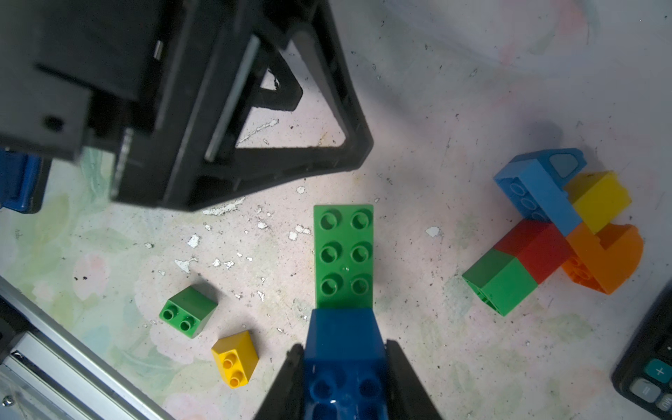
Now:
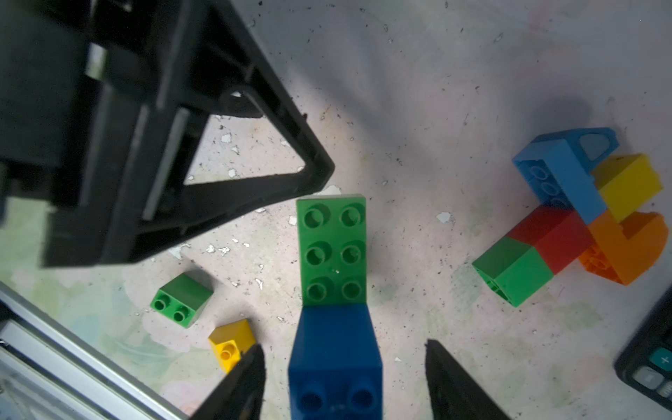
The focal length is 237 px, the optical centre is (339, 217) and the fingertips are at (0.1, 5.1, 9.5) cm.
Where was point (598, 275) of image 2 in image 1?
[584, 286]
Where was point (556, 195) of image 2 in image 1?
[535, 209]
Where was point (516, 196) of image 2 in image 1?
[499, 211]
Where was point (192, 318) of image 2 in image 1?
[197, 329]
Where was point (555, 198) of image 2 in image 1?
[534, 212]
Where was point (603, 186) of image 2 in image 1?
[576, 200]
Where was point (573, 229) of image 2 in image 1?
[552, 240]
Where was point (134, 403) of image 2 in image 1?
[137, 416]
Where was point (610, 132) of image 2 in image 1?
[578, 152]
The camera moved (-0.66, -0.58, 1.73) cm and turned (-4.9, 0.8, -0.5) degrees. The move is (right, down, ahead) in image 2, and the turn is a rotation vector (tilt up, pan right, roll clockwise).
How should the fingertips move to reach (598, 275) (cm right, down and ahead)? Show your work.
Match in image 1: (584, 286)
Lens distortion: small
Corrected for the turn = (584, 286) rotated by (4.9, -0.8, 0.5) degrees = (572, 266)
Shift in x = 572 - 598 = -26 px
Pixels from centre = 572 - 339 = 233 px
Depth = (focal length * move right - pixels from centre * move ahead) / shift = (237 * (-0.66) - 233 * 1.73) / (-26) = (-156.42 - 403.09) / (-26) = -559.51 / (-26) = 21.5 cm
Right of the camera ≈ 23.6 cm
Down from the camera ≈ 4.9 cm
Offset = (right, down, depth) - fingertips = (23.6, 4.9, 21.5) - (0.1, 5.1, 9.5) = (23.5, -0.2, 12.0) cm
Would the fingertips close on that exact spot? no
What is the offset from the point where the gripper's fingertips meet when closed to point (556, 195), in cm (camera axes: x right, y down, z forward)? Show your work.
Match in image 1: (535, 209)
Lens distortion: small
Corrected for the turn = (535, 209) rotated by (4.9, -0.8, 0.5) degrees = (531, 191)
Shift in x = 531 - 556 = -25 px
Pixels from centre = 531 - 339 = 192 px
Depth = (focal length * move right - pixels from centre * move ahead) / shift = (237 * (-0.66) - 192 * 1.73) / (-25) = (-156.42 - 332.16) / (-25) = -488.58 / (-25) = 19.5 cm
Right of the camera = (x - centre x) * depth / focal length = (556 - 339) * 19.5 / 237 = 17.9 cm
Down from the camera = (y - centre y) * depth / focal length = (195 - 217) * 19.5 / 237 = -1.8 cm
Offset = (right, down, depth) - fingertips = (17.9, -1.8, 19.5) - (0.1, 5.1, 9.5) = (17.8, -6.9, 10.0) cm
Would the fingertips close on that exact spot? no
